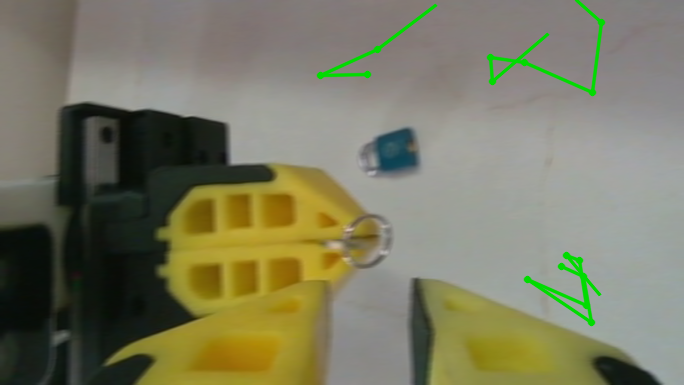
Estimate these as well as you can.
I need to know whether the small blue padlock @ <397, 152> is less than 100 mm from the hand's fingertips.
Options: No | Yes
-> No
